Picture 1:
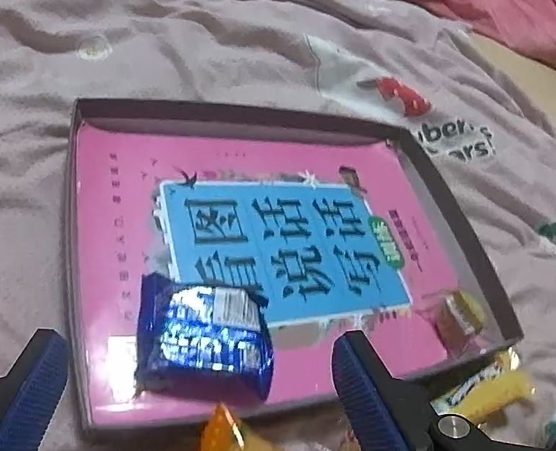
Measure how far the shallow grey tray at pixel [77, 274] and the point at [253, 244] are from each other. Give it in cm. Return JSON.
{"result_cm": 11.7}

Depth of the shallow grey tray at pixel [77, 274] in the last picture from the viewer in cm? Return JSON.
{"result_cm": 22.5}

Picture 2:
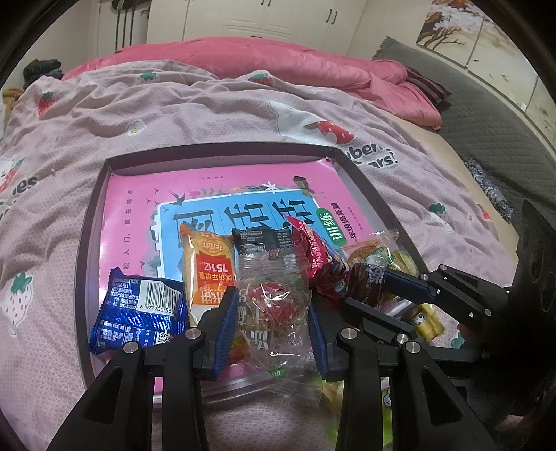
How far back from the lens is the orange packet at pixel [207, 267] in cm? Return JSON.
{"result_cm": 12.7}

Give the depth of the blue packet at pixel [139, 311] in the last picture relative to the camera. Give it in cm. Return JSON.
{"result_cm": 10.7}

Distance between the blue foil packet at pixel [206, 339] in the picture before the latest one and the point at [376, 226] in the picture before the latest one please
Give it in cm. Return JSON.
{"result_cm": 18.7}

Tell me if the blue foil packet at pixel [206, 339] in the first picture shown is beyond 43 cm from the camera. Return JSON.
{"result": false}

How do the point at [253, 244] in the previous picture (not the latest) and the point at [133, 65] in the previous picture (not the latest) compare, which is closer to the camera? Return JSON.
{"result": "point at [253, 244] in the previous picture (not the latest)"}

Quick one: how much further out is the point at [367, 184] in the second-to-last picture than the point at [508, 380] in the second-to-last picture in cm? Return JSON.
{"result_cm": 11.5}

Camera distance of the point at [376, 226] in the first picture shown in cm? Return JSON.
{"result_cm": 35.4}

